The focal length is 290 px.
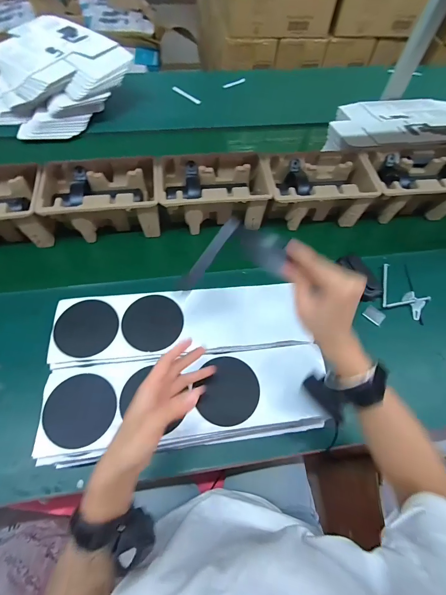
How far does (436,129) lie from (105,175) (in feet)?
2.654

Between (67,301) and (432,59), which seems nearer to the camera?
(67,301)

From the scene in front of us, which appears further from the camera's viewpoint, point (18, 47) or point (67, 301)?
point (18, 47)

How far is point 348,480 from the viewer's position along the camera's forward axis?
3.210 ft

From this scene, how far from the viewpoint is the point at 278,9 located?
137.5 cm

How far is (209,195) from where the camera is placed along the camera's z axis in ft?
1.883

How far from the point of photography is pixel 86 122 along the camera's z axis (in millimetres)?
819

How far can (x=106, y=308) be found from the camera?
18.14 inches

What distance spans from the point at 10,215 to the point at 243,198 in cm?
42.7

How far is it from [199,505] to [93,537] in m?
0.171

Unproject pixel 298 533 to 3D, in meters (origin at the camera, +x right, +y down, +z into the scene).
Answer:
(0.083, 0.261, 0.319)

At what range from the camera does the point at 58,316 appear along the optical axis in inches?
17.74

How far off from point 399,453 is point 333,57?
194.9 cm

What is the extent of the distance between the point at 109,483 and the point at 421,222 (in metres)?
0.833

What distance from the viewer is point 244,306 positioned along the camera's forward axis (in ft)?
1.492

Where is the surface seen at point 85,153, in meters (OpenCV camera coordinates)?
(-0.479, -0.501, 1.003)

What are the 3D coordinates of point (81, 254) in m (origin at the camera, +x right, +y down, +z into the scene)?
(-0.330, -0.100, 0.675)

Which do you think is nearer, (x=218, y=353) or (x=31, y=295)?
(x=218, y=353)

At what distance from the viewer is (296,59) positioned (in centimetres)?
153.1

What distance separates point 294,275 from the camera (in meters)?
0.326

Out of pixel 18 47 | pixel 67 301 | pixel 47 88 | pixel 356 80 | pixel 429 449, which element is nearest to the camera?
pixel 429 449

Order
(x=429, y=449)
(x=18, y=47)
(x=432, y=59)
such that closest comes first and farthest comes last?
(x=429, y=449) < (x=18, y=47) < (x=432, y=59)

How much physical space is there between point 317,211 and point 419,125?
381 mm
